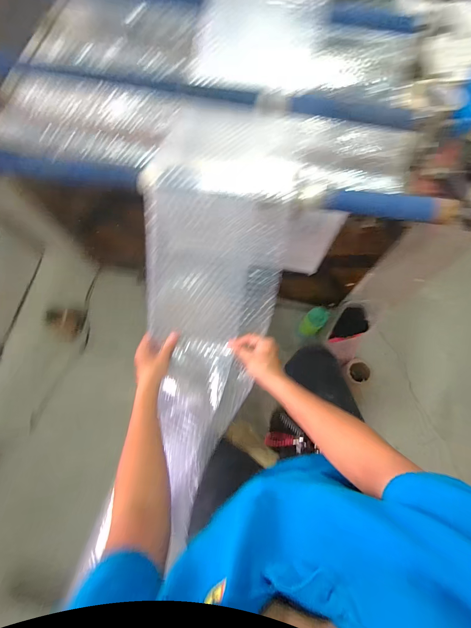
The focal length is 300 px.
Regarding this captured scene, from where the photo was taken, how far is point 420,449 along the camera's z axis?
1.088 metres

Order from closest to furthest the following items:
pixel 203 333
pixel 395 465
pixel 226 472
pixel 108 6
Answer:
1. pixel 395 465
2. pixel 226 472
3. pixel 203 333
4. pixel 108 6

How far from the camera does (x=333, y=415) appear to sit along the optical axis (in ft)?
1.454

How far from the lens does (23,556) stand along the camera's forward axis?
1015mm

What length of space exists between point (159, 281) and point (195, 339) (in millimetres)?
131

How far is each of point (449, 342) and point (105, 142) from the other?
1.331 meters

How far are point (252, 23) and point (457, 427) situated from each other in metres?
1.442

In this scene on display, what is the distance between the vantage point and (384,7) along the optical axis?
712 millimetres

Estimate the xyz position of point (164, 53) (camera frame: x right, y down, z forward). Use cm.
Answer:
(-15.9, -58.3, 67.5)

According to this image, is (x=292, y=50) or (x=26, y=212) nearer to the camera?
(x=292, y=50)

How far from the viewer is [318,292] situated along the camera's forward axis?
97.8 centimetres

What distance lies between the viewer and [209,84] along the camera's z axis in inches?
22.55

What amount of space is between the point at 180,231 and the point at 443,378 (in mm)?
1223

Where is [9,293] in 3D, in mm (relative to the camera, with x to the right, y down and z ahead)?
(-925, -85, 1233)

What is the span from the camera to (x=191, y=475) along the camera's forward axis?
1.683 feet

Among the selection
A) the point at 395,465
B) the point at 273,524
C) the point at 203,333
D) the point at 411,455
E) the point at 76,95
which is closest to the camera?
the point at 273,524

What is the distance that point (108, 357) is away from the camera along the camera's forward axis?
1.296 meters

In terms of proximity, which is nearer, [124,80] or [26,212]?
[124,80]

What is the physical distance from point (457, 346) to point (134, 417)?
49.02 inches

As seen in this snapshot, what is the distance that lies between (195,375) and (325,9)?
2.707 ft

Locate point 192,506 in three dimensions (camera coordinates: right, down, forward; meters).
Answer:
(-0.070, 0.312, 0.488)

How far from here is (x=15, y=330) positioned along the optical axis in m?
1.291
